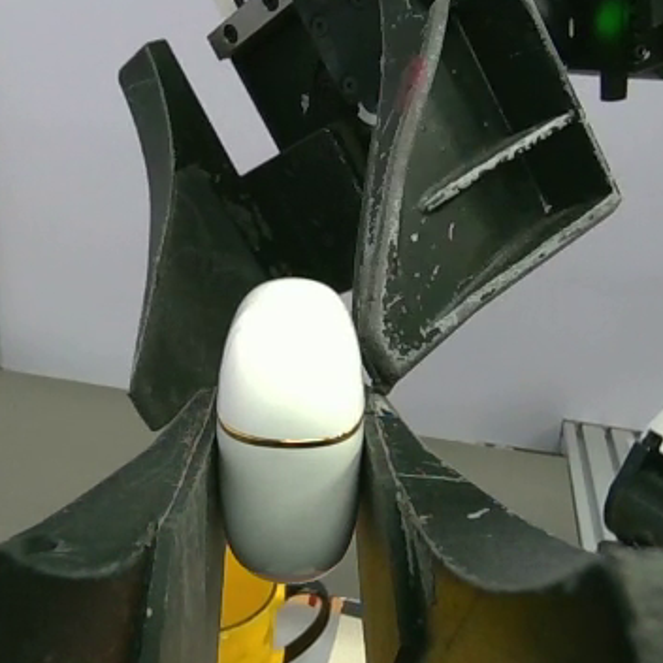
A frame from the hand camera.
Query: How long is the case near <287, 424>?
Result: 5.4 centimetres.
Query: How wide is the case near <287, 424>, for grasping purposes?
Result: 2.3 centimetres.
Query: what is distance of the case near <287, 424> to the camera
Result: 11.1 centimetres.
